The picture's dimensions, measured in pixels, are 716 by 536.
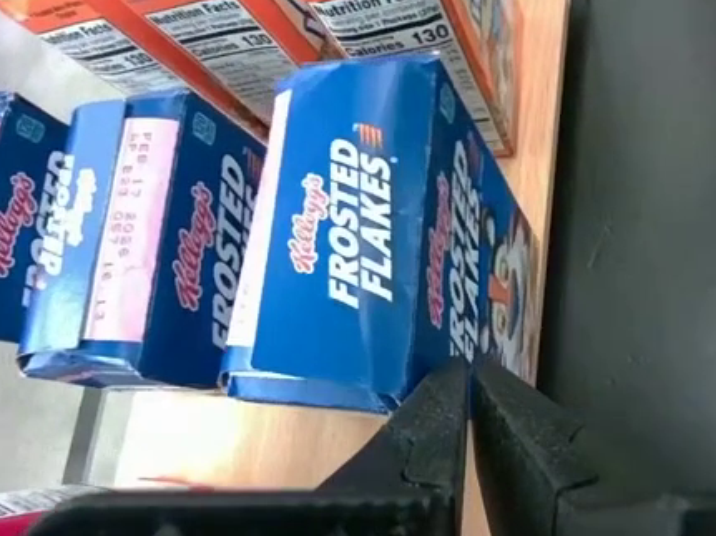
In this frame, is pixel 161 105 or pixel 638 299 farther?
pixel 638 299

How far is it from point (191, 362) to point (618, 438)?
6.99 inches

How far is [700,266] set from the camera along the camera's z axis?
218 millimetres

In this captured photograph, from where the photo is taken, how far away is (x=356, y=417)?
225 millimetres

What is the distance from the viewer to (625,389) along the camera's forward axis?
0.22m

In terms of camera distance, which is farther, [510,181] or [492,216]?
[510,181]

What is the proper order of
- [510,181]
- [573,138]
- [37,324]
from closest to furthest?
[37,324] → [510,181] → [573,138]

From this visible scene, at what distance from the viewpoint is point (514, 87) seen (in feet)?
0.71

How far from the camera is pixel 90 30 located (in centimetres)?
20.0

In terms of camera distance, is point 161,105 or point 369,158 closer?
point 369,158

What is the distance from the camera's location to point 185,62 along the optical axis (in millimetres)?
209

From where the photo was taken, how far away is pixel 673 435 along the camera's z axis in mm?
206

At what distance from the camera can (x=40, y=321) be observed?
0.430 ft

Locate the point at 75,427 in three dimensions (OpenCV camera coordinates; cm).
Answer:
(-77.1, 44.0, 155.2)

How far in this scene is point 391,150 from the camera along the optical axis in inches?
4.03

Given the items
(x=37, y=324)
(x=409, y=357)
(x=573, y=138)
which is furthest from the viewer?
(x=573, y=138)

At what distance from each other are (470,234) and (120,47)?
0.15m

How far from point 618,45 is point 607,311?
5.43 inches

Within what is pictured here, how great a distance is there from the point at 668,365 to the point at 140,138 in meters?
0.21

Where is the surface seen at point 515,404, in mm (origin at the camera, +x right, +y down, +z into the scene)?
(24, 21, 79)

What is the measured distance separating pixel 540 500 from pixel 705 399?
191 millimetres

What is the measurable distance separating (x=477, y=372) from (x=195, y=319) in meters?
0.08

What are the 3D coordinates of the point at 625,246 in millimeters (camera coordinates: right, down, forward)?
(123, -10, 235)
